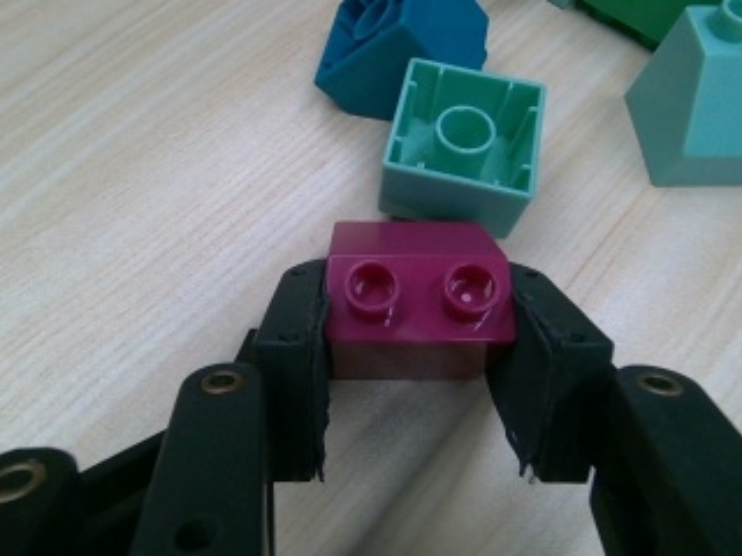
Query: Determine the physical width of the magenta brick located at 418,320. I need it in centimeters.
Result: 2.9 cm
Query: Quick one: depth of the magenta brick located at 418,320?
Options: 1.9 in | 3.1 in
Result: 3.1 in
